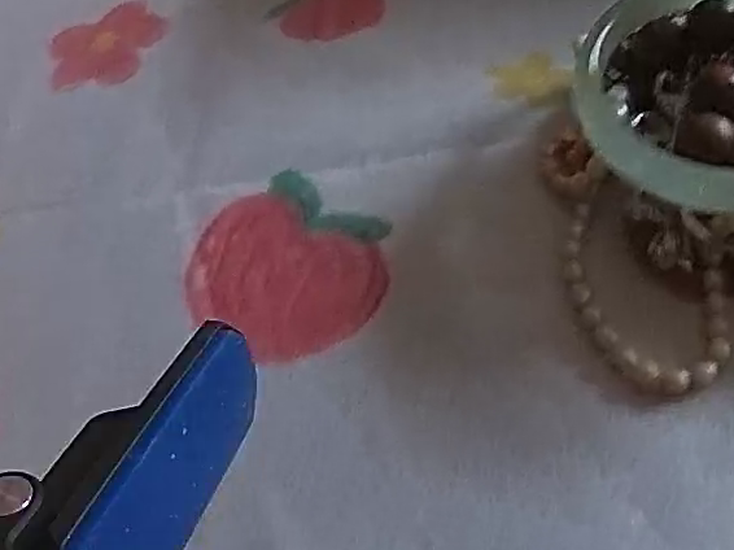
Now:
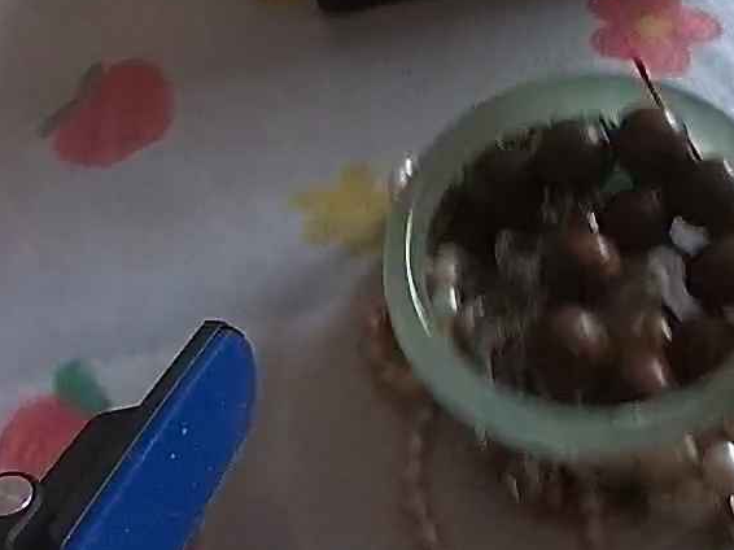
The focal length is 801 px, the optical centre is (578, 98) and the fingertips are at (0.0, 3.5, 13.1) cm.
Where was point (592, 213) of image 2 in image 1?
[727, 57]
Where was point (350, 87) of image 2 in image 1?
[535, 2]
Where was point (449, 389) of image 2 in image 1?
[618, 162]
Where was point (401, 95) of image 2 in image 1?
[576, 8]
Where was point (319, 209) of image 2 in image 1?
[508, 77]
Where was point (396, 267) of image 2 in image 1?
[583, 83]
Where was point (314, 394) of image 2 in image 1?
[495, 196]
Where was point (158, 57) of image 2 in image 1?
out of view
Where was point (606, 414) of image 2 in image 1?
out of view
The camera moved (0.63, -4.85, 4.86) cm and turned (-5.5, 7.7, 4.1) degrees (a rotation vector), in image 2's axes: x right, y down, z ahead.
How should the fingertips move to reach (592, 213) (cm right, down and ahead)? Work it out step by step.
Same point in image 1: (727, 57)
Lens distortion: small
Without the rotation = (727, 57) rotated by (5.5, -7.7, -4.1) degrees = (613, -26)
Shift in y = -26 − 213 = -239 px
Pixels from centre = -26 − 98 = -124 px
Depth = (focal length × move down − pixels from centre × move ahead) ÷ shift = (801 × (-4.85) − (-124) × 4.86) ÷ (-239) = (-3884.85 − (-602.64)) ÷ (-239) = -3282.21 ÷ (-239) = 13.7 cm
Right of the camera = (x − centre x) × depth ÷ focal length = (592 − 578) × 13.7 ÷ 801 = 0.2 cm
Down from the camera = (y − centre y) × depth ÷ focal length = (213 − 98) × 13.7 ÷ 801 = 2.0 cm
From the fingertips = (right, down, depth) − fingertips = (0.2, 2.0, 13.7) − (0.0, 3.5, 13.1) = (0.2, -1.5, 0.6) cm
Between the fingers? maybe
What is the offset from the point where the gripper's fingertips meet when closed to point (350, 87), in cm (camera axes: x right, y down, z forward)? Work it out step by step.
Same point in image 1: (535, 2)
Lens distortion: small
Without the rotation = (535, 2) rotated by (5.5, -7.7, -4.1) degrees = (414, -72)
Shift in y = -72 − 87 = -159 px
Pixels from centre = -72 − 98 = -170 px
Depth = (focal length × move down − pixels from centre × move ahead) ÷ shift = (801 × (-4.85) − (-170) × 4.86) ÷ (-159) = (-3884.85 − (-826.2)) ÷ (-159) = -3058.65 ÷ (-159) = 19.2 cm
Right of the camera = (x − centre x) × depth ÷ focal length = (350 − 578) × 19.2 ÷ 801 = -5.5 cm
Down from the camera = (y − centre y) × depth ÷ focal length = (87 − 98) × 19.2 ÷ 801 = -0.3 cm
From the fingertips = (right, down, depth) − fingertips = (-5.5, -0.3, 19.2) − (0.0, 3.5, 13.1) = (-5.5, -3.8, 6.1) cm
Between the fingers? no
